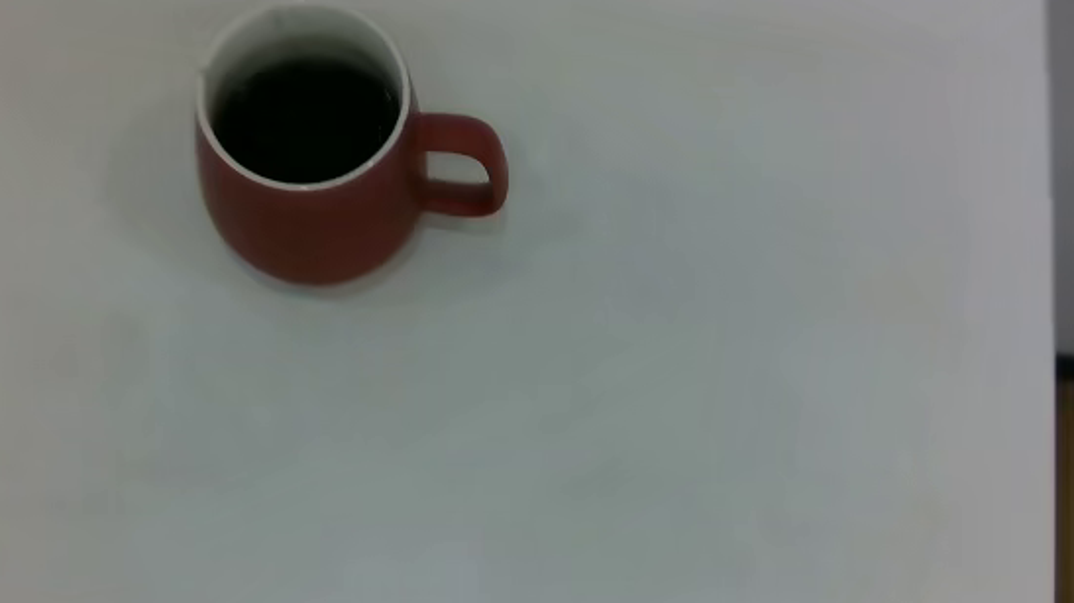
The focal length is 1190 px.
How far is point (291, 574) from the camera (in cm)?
49.0
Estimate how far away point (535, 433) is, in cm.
51.3
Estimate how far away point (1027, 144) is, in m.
0.57
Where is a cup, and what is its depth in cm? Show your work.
Pixel: (309, 203)
Edges: (274, 9), (392, 255)
Size in pixels = sqrt((392 - 274)^2 + (255 - 9)^2) = 273 px
Actual size: about 10.9 cm
Distance = focal length * actual size / size in pixels = 1190 * 10.9 / 273 = 47.5 cm
